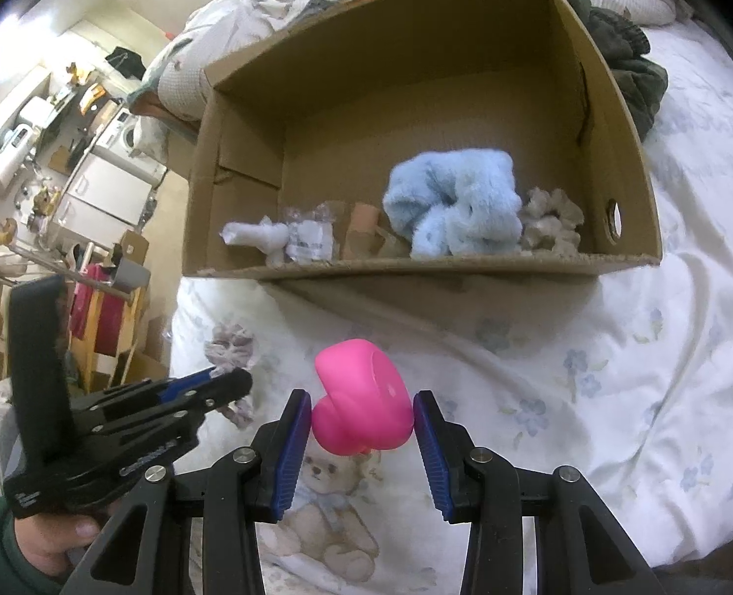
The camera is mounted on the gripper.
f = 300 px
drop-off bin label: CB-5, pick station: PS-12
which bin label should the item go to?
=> bin CB-5
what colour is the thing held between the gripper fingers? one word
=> pink
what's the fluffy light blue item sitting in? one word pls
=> box
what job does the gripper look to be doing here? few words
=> putting small items into a container
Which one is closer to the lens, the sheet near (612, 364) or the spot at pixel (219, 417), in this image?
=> From the camera's viewpoint, the closer of the sheet near (612, 364) and the spot at pixel (219, 417) is the sheet near (612, 364).
